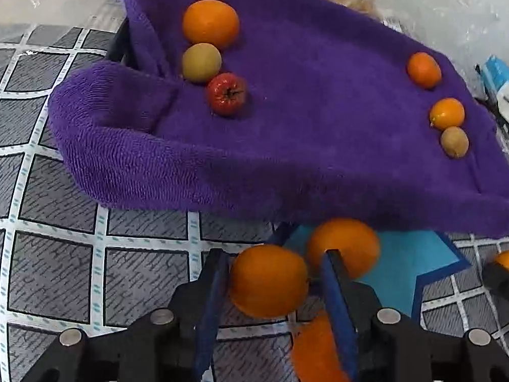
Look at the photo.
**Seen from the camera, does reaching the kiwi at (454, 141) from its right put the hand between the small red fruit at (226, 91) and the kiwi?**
No.

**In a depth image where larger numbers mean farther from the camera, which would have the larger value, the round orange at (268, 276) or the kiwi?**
The kiwi.

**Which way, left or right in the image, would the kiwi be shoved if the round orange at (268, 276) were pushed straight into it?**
Right.

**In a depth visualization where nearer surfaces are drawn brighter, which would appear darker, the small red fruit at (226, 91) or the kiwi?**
The kiwi.

